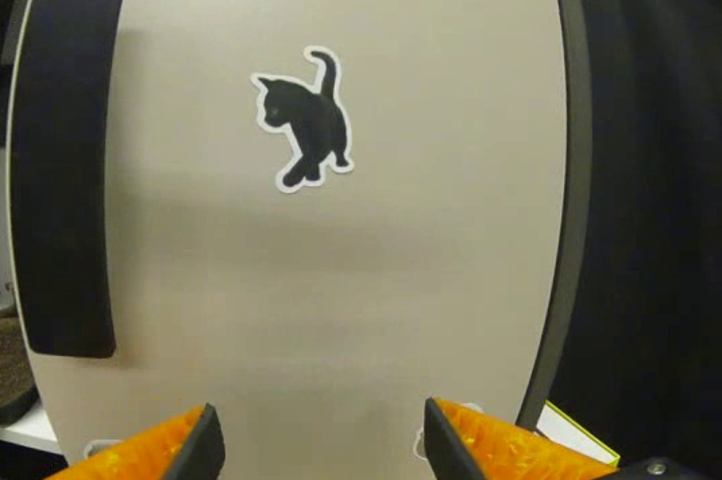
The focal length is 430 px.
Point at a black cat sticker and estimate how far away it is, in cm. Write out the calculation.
Location: (302, 112)
Endpoints: (264, 130), (342, 108)
Size in the image = sqrt((342 - 264)**2 + (130 - 108)**2) = 81 px
Actual size ~ 3.2 cm
Depth = focal length * actual size / size in the image = 430 * 3.2 / 81 = 17.0 cm
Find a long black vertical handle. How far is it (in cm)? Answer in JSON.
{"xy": [62, 69], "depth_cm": 10.8}
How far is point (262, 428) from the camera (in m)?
0.179
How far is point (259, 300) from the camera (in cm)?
16.9
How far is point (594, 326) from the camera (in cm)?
73.0
